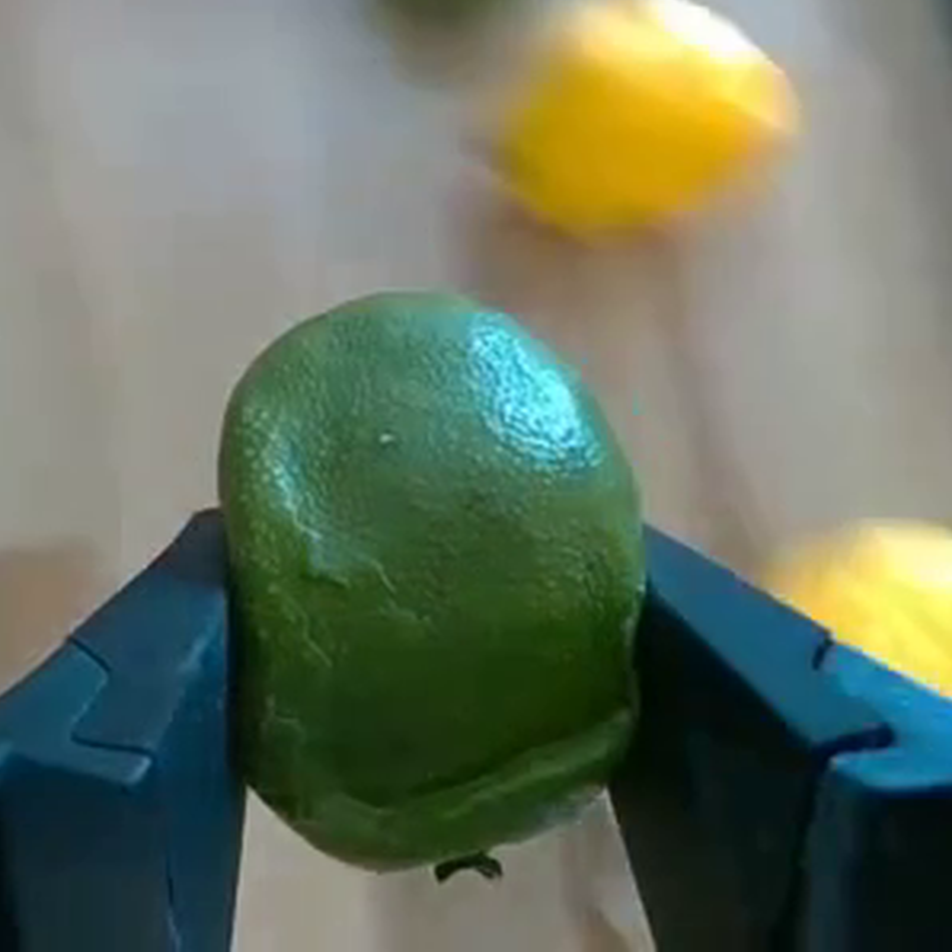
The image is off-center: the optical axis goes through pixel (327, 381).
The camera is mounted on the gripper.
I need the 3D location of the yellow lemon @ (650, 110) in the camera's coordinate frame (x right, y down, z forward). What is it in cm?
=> 6.3, -5.7, 21.6
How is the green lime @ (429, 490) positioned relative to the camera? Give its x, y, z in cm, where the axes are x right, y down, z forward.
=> 0.7, 0.9, 8.4
